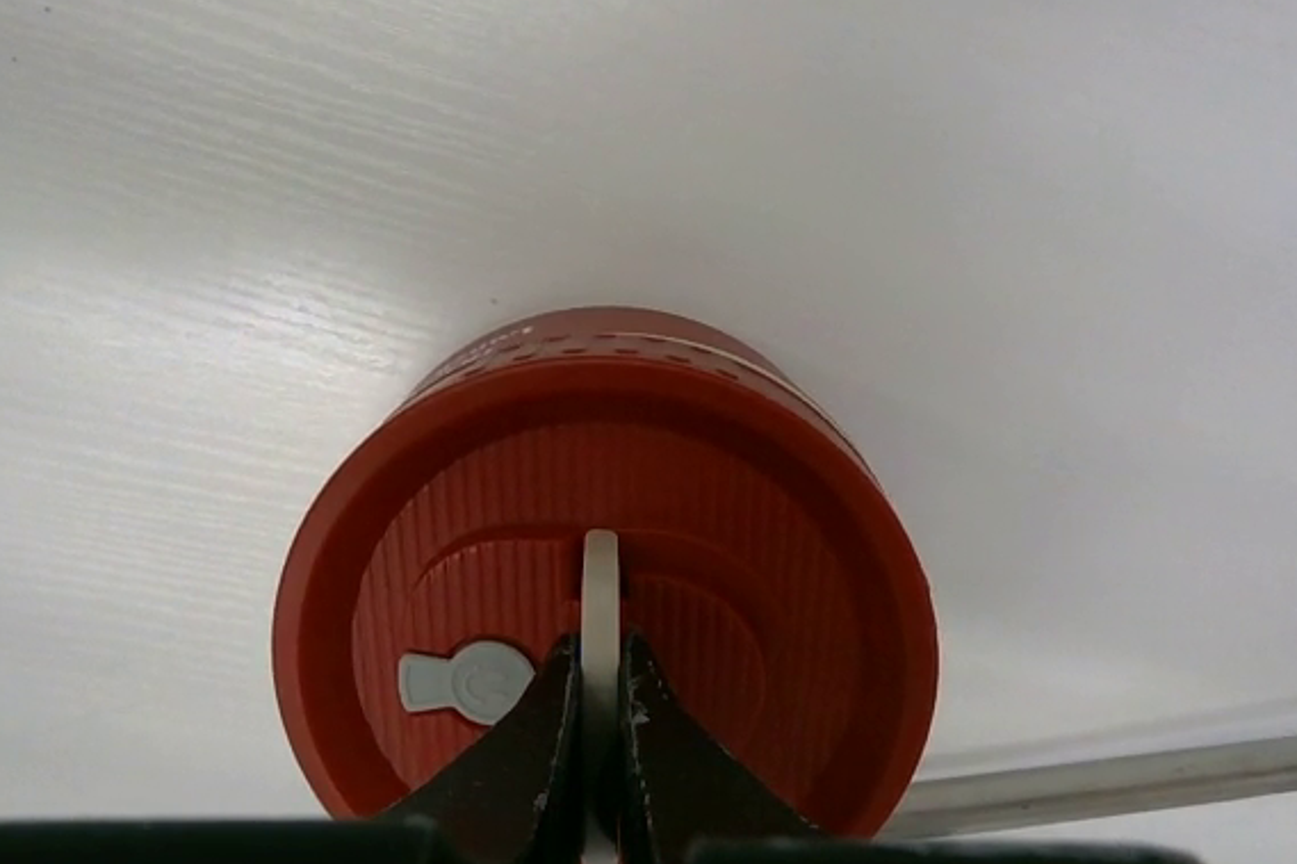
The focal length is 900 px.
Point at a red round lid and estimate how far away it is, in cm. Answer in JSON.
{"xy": [637, 425], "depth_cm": 14.9}
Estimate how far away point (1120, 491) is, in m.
0.220
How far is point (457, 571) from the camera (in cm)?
15.4
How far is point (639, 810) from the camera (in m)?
0.085
